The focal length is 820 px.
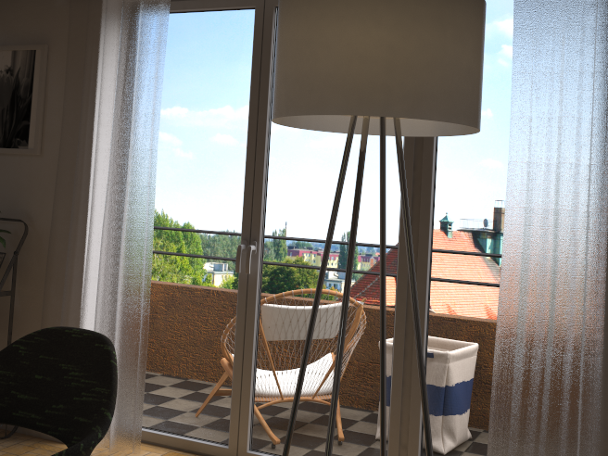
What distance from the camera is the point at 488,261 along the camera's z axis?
3.50 m

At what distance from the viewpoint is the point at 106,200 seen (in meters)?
3.94

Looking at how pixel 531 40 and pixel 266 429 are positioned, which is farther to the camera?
pixel 266 429

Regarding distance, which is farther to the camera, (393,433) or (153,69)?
(153,69)

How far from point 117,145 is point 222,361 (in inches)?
45.8

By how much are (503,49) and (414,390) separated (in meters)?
1.52

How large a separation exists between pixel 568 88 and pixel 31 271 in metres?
2.78

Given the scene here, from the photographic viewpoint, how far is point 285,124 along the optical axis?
75.7 inches

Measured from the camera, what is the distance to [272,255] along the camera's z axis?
155 inches

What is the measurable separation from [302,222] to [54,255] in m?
1.27

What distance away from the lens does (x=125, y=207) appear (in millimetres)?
3890

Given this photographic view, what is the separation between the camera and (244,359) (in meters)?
3.98

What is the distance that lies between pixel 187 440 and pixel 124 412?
0.37 m

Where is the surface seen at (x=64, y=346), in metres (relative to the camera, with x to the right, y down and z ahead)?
(-0.73, 0.36, 2.55)

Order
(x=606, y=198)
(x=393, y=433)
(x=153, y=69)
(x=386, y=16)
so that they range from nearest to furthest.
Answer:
(x=386, y=16), (x=606, y=198), (x=393, y=433), (x=153, y=69)

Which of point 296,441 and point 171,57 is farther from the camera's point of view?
point 171,57

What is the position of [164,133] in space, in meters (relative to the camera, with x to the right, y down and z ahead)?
(-0.72, -0.49, 4.18)

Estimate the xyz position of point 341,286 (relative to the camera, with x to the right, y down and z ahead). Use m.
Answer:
(0.17, 0.27, 3.78)

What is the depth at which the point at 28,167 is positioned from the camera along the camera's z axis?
14.0 ft

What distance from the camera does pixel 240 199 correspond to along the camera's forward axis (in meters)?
4.00

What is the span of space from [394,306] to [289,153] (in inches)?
34.1

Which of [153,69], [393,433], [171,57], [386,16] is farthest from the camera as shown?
[171,57]

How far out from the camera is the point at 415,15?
62.2 inches
